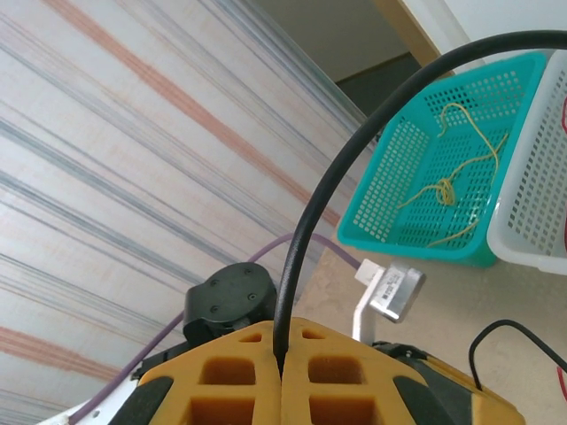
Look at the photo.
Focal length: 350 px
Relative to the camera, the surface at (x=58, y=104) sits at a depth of 59.9 cm.
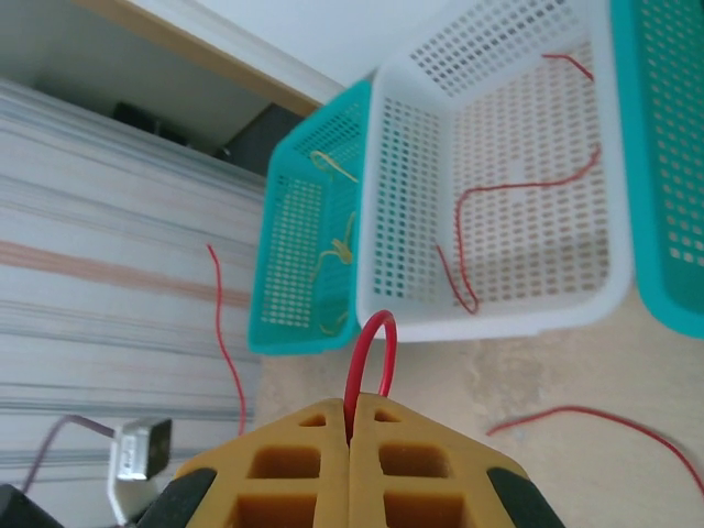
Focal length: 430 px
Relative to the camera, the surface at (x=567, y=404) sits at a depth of 37.1 cm.
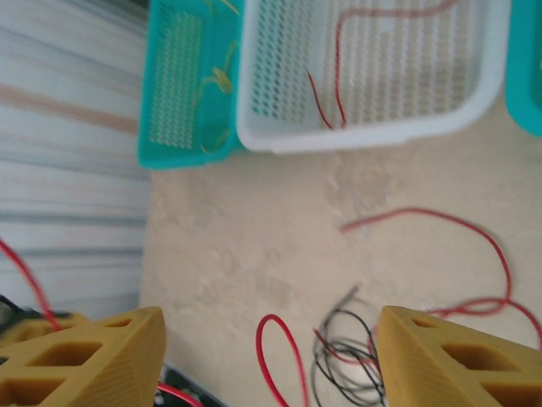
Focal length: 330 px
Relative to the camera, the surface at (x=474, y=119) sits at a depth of 22.5 cm.
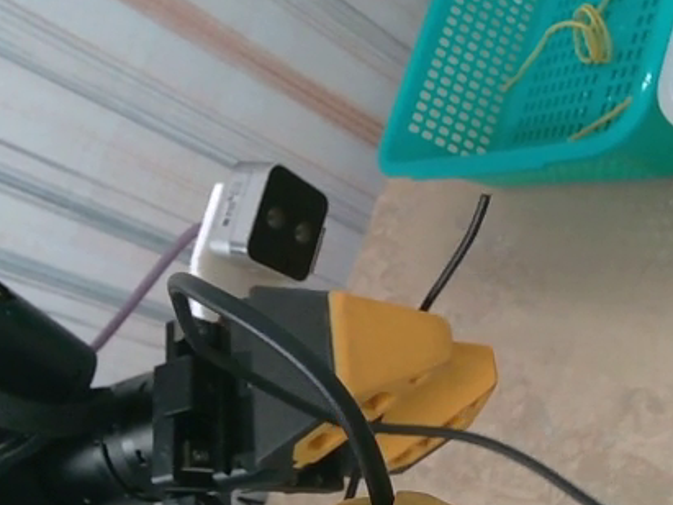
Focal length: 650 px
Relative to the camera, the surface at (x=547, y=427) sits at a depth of 43.9 cm.
